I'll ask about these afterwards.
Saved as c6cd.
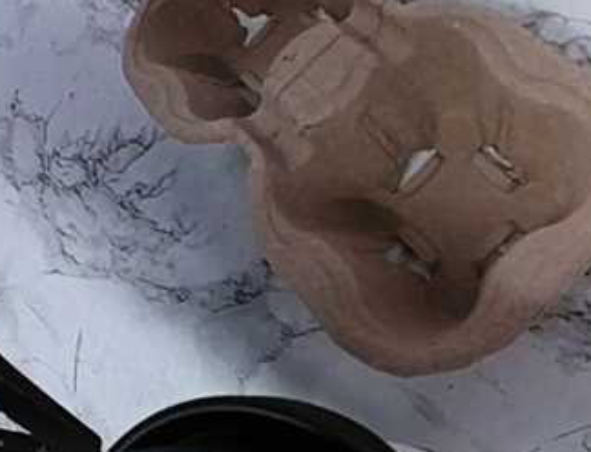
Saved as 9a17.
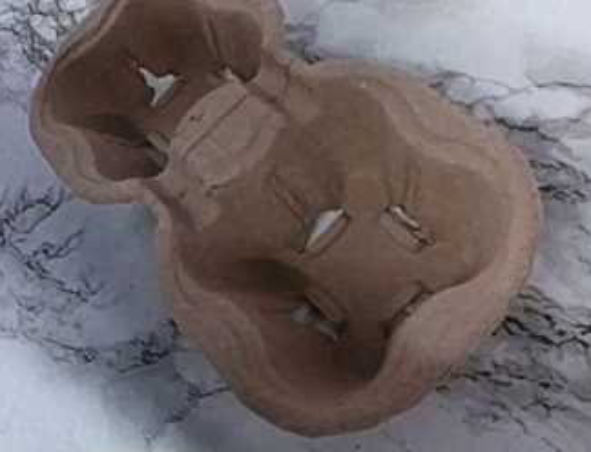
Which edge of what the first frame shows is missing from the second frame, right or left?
left
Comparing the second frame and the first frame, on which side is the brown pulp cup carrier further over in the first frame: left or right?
right
